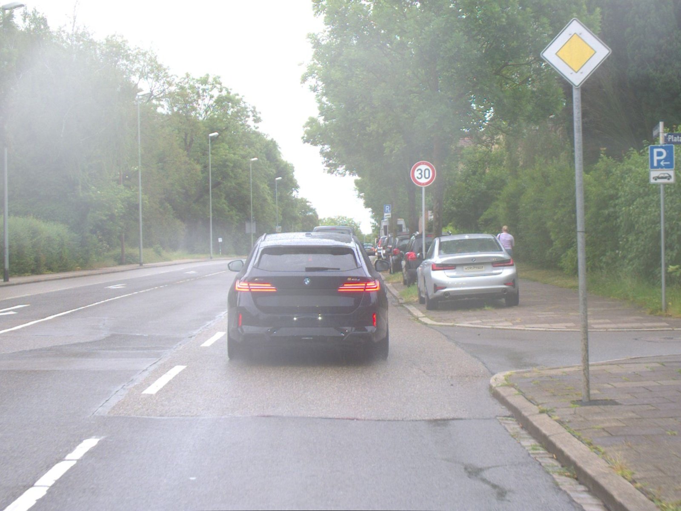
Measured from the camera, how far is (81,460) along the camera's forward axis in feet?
30.6

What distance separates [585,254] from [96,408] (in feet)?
91.6

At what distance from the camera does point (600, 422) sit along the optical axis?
35.6 ft

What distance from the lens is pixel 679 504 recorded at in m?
7.56

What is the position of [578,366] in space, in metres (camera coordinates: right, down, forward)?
(2.41, 1.11, 14.81)

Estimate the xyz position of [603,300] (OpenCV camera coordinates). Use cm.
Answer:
(489, 83, 2723)

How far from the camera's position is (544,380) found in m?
13.4

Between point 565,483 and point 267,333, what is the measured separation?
749 centimetres

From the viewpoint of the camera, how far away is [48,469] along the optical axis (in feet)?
29.3

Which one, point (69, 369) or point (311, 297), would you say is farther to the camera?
point (311, 297)

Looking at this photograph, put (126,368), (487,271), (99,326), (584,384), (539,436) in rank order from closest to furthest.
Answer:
(539,436) < (584,384) < (126,368) < (99,326) < (487,271)

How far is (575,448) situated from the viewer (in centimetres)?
966

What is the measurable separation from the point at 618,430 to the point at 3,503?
440 centimetres

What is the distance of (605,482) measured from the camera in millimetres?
8591

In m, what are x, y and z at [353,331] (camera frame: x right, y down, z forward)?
(0.14, 0.83, 15.96)

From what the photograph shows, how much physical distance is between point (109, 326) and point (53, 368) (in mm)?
7020

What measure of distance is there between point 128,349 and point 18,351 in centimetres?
133

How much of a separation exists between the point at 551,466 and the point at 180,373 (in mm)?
6230

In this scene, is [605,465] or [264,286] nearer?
[605,465]

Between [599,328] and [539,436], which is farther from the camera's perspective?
[599,328]

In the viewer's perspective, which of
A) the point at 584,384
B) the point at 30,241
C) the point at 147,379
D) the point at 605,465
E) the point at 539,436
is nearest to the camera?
the point at 605,465

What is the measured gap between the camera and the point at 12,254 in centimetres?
5854

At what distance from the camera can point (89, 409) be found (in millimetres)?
11723
